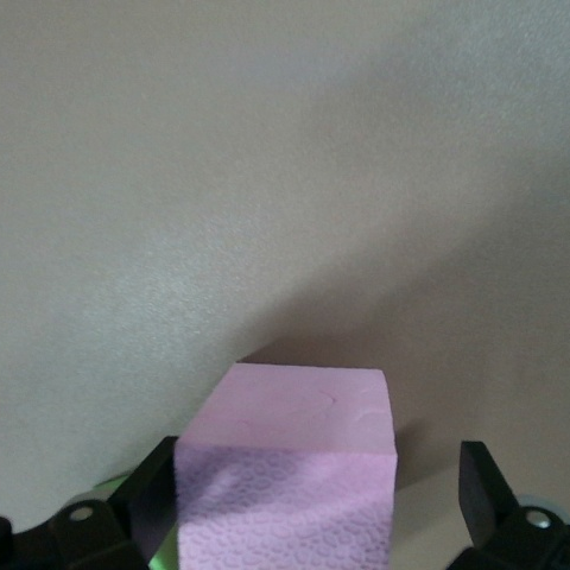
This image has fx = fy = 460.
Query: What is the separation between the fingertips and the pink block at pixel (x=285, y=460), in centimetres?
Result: 4.5 cm.
